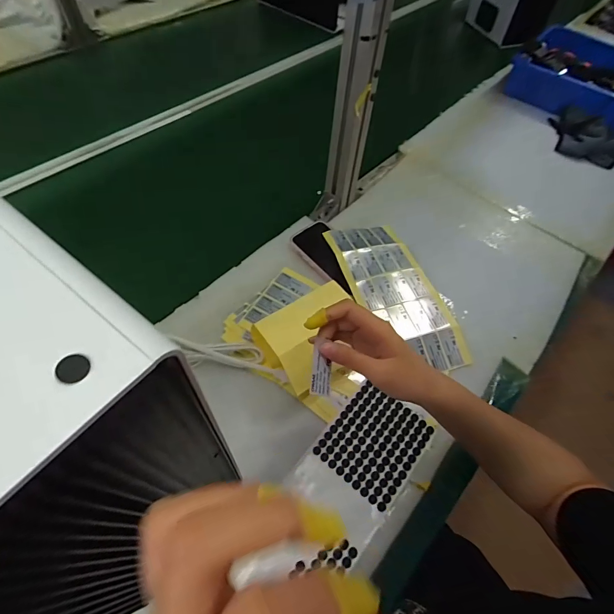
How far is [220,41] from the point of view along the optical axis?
137.4 centimetres

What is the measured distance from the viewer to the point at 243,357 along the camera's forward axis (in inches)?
19.44

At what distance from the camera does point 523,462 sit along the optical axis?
36.7 cm

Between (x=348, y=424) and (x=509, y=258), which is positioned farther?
(x=509, y=258)

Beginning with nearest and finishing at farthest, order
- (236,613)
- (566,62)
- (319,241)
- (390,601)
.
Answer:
(236,613), (390,601), (319,241), (566,62)

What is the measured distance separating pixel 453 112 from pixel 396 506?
808mm

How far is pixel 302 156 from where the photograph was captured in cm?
83.0

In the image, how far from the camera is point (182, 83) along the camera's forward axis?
1490mm

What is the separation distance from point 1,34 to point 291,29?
2.751 ft

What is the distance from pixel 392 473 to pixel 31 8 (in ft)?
4.739

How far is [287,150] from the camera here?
2.768ft

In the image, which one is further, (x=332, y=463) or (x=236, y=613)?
(x=332, y=463)

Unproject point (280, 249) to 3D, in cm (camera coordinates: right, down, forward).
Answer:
(-4.3, -9.4, 60.5)

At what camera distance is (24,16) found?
3.254 ft

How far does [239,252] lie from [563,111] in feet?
2.790

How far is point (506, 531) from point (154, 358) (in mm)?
735

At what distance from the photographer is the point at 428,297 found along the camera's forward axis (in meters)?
0.545

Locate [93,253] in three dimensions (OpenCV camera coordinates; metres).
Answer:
(-0.356, -0.090, 0.611)

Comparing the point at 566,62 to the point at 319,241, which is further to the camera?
the point at 566,62

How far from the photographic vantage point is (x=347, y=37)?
451 millimetres

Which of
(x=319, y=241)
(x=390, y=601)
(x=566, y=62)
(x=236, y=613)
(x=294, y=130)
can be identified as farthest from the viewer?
(x=566, y=62)

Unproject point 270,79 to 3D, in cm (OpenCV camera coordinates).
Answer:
(-8.3, -51.3, 83.0)

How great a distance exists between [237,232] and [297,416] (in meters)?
0.344
